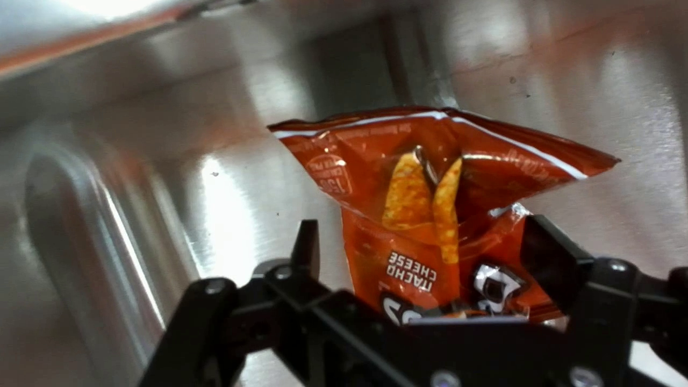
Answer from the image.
How much further away from here is the surface at (471,44) than the surface at (547,150)?
a) 3.4 inches
b) 1.9 inches
c) 1.0 inches
d) 0.6 inches
Answer: b
Looking at this photo, what's the depth of the crumpled red-orange chip packet at (413,215)?
a) 40.1 inches
b) 11.6 inches
c) 21.6 inches
d) 6.2 inches
Answer: d
I need to know which of the surface at (484,184) and the surface at (280,291) is farther from the camera.
a) the surface at (280,291)
b) the surface at (484,184)
Answer: b
Range to the surface at (546,126)?
a) 7.9 inches
b) 12.6 inches
c) 4.9 inches
Answer: a
Find the distance between the surface at (547,150) and the surface at (574,168).
Answer: 0.5 inches.
